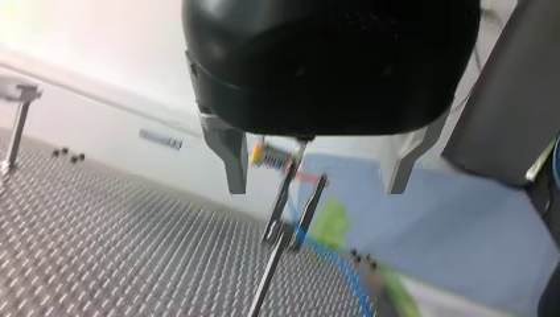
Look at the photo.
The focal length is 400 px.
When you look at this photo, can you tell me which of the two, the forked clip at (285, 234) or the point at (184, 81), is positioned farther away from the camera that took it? It would be the point at (184, 81).
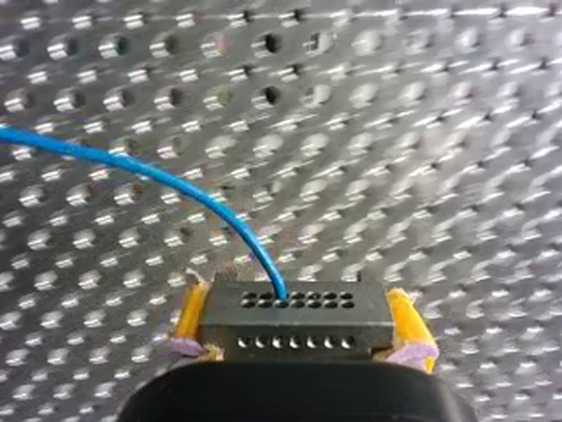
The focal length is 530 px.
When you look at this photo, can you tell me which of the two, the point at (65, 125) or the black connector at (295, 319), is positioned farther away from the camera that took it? It would be the point at (65, 125).
